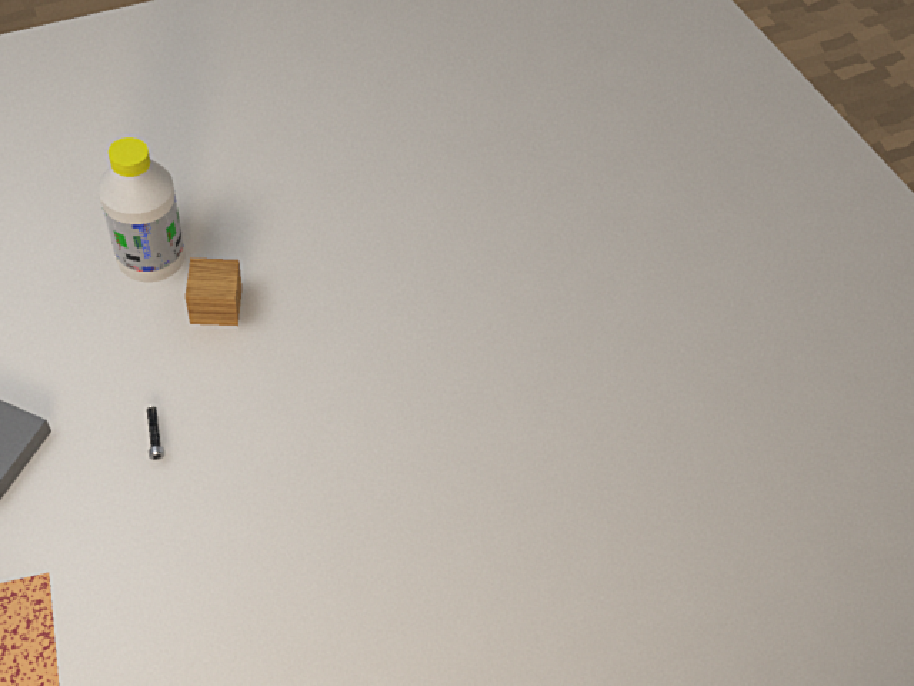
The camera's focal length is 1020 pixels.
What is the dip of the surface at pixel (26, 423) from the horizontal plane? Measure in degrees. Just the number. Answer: 0
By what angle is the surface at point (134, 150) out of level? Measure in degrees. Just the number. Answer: 0
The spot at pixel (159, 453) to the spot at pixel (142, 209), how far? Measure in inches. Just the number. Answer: 7.6
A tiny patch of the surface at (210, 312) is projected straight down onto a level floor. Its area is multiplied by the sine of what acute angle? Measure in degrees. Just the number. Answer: 0
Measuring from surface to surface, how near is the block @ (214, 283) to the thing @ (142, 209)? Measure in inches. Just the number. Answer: 0.9
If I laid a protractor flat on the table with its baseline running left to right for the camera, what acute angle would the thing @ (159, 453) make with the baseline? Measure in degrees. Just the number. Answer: 75
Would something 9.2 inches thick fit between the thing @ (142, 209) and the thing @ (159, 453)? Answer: no
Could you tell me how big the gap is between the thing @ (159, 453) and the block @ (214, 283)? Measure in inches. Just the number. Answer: 3.4
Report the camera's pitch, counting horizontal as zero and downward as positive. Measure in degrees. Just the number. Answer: 56
